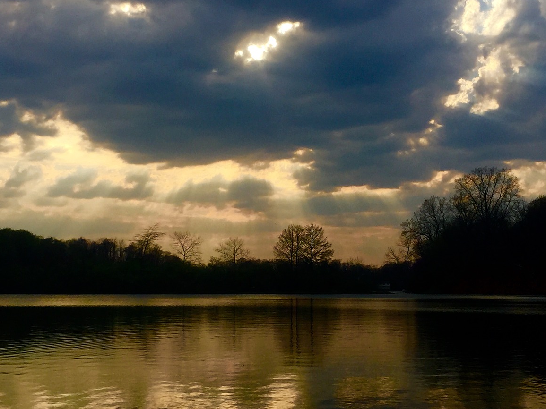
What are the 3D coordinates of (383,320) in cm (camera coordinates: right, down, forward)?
(725, 769, 3837)

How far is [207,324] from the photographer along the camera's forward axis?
34.3 metres

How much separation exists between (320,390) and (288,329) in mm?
17024

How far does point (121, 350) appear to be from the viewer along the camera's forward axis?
2214cm

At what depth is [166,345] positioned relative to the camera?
78.3 feet

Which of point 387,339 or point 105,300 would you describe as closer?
point 387,339

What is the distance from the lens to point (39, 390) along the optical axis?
1446 cm

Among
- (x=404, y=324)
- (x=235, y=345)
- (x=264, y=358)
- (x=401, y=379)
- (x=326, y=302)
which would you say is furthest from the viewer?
(x=326, y=302)

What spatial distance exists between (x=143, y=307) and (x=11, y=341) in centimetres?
3060

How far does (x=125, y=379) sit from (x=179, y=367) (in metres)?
2.55

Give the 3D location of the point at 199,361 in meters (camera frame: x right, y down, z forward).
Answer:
(-2.45, 5.24, 19.36)

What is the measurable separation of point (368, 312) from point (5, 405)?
1517 inches

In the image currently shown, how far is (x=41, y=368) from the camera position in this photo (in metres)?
17.8

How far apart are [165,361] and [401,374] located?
25.3 ft

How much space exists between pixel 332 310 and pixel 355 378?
35.1 meters

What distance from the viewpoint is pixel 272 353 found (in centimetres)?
2136

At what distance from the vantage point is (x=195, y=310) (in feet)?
167

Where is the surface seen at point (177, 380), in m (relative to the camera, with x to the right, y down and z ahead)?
(-2.63, 4.83, 15.94)

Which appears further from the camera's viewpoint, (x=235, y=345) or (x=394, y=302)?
(x=394, y=302)

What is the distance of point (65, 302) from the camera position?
70926 mm

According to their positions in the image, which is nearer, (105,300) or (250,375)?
(250,375)

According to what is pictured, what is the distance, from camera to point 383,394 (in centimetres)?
1423

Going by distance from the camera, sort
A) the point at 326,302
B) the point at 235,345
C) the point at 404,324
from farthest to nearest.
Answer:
the point at 326,302
the point at 404,324
the point at 235,345
